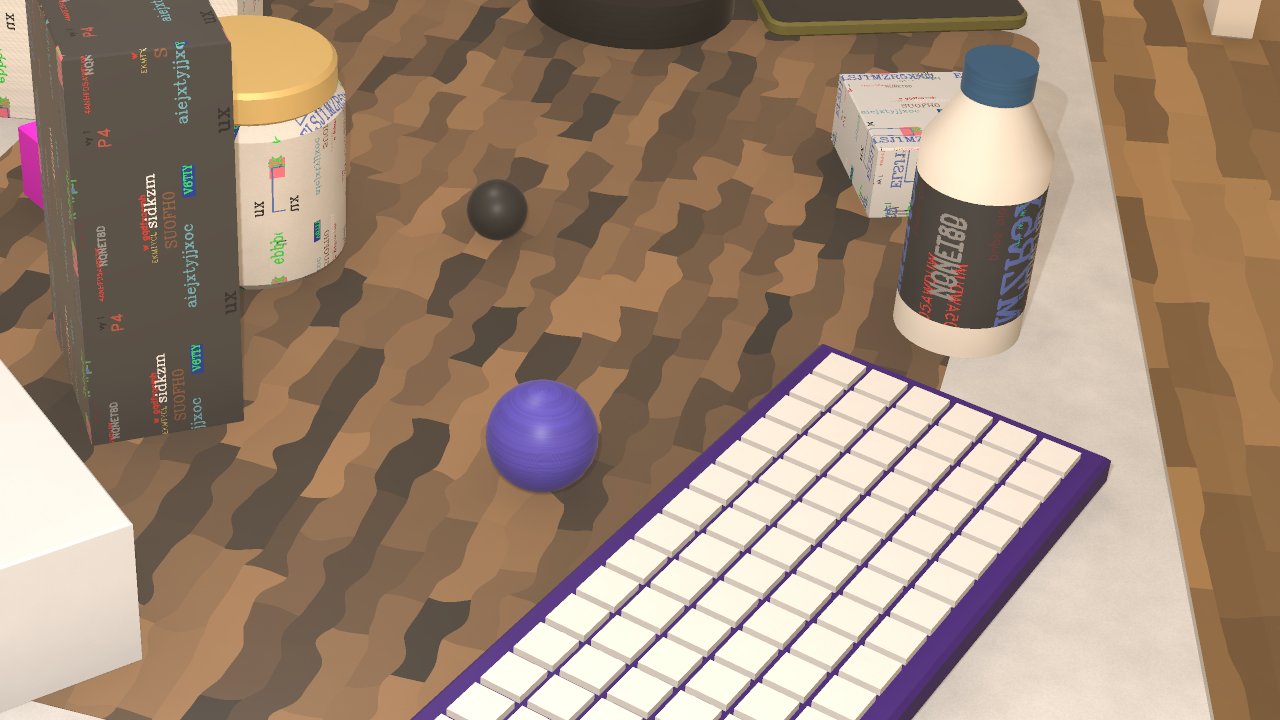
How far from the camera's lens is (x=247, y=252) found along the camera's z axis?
38.11 inches

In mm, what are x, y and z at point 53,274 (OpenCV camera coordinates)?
(-233, -34, 921)

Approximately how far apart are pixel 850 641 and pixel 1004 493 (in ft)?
0.362

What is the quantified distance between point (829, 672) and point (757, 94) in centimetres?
44.5

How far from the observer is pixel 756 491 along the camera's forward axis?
0.866 meters

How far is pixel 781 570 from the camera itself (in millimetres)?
829

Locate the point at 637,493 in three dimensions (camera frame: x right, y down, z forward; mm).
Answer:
(-1, 51, 888)

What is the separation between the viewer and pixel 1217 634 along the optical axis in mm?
2237

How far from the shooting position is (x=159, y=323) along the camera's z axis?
86.8 cm

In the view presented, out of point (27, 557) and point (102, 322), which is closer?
point (27, 557)

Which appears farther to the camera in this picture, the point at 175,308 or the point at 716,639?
the point at 175,308

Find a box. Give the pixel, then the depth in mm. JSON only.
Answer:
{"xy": [140, 210], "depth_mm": 838}

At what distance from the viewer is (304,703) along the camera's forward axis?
0.780m

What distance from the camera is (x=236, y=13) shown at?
1.056m

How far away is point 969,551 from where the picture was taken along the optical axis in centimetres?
84.5

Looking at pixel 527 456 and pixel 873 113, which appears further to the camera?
pixel 873 113

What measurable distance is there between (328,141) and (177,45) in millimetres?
158

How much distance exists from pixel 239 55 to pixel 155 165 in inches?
5.51
